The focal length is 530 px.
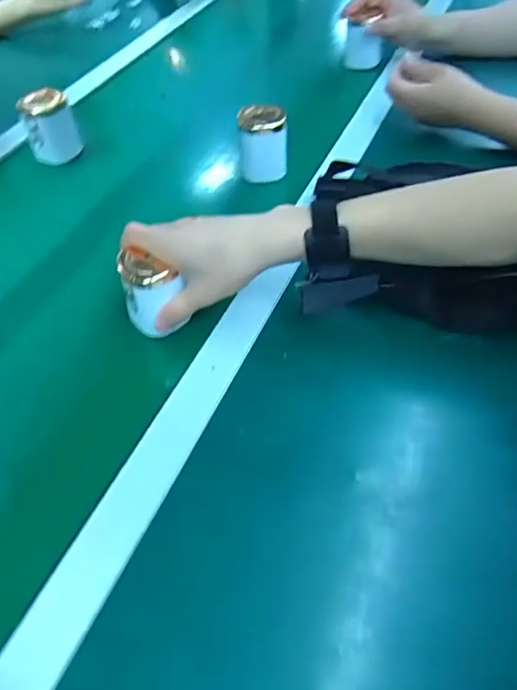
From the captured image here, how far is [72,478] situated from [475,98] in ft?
2.044

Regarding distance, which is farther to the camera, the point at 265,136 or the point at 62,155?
the point at 62,155

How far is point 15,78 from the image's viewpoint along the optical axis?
0.998 m

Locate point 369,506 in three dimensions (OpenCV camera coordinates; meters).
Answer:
(0.089, 0.129, 0.424)

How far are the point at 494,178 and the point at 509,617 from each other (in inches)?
12.55

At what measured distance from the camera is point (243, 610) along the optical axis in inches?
14.92

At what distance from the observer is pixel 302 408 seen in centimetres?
45.7

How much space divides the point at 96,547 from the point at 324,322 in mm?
263

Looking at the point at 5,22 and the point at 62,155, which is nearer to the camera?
the point at 62,155

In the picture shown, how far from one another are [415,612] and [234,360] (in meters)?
0.238

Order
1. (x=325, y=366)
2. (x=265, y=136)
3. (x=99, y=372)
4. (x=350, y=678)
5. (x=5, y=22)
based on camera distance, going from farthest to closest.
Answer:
(x=5, y=22), (x=265, y=136), (x=99, y=372), (x=325, y=366), (x=350, y=678)

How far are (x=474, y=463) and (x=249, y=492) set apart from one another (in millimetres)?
183

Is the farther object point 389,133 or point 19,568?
point 389,133

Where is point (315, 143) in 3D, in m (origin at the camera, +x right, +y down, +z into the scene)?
(0.130, -0.461, 1.212)

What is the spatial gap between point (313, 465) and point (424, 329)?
16.4cm

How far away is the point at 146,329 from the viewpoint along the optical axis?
49.2cm

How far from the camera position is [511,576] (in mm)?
383

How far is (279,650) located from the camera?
1.193 feet

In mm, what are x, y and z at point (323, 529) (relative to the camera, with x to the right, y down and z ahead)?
(51, 145, 415)

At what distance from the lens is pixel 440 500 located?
1.380 ft

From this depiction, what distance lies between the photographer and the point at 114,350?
527 millimetres

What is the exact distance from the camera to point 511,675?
345mm

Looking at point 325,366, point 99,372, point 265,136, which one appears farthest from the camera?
point 265,136
